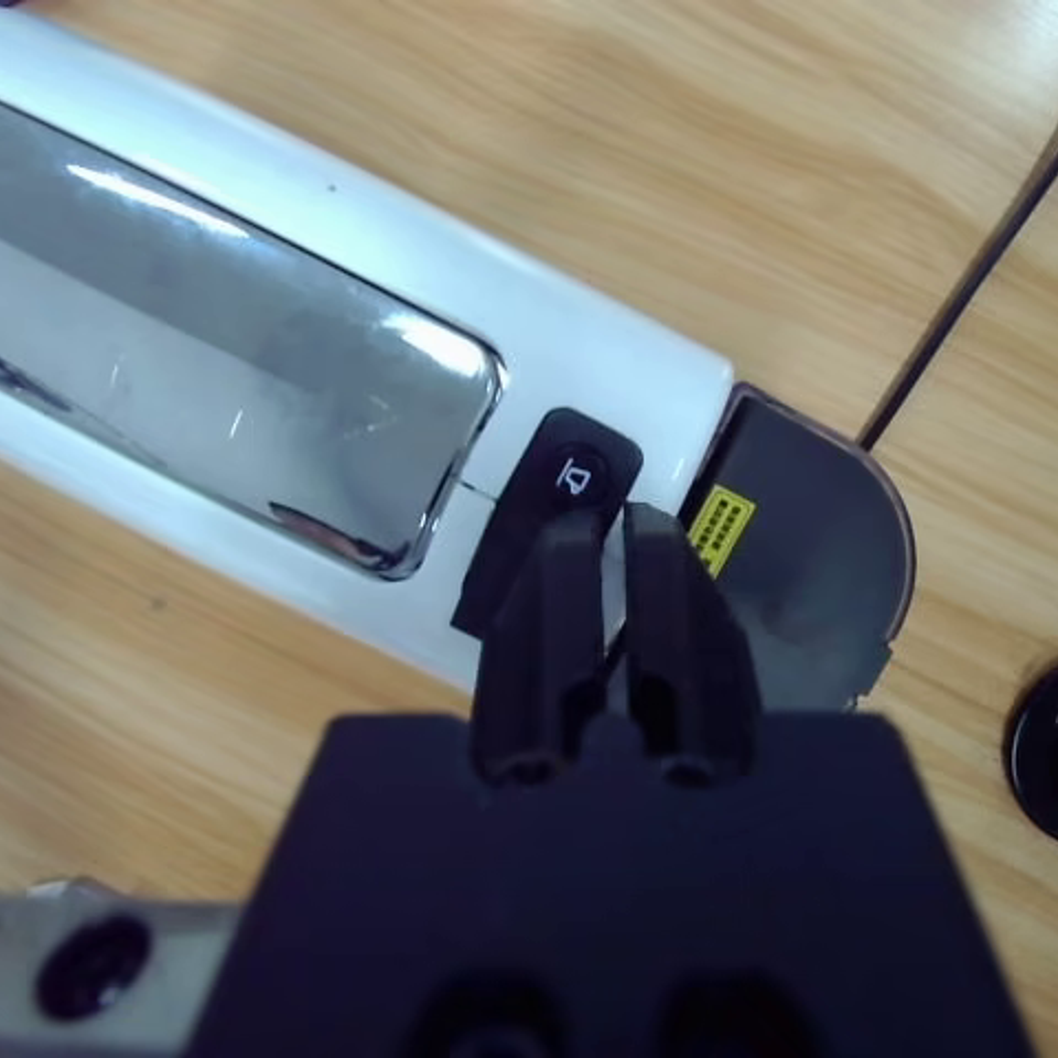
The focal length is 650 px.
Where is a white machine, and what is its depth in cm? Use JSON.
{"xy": [234, 342], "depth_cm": 12.2}
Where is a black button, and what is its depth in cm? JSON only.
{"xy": [578, 463], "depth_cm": 12.7}
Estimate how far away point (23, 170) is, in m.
0.120
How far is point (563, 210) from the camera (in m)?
0.327
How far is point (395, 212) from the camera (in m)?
0.135
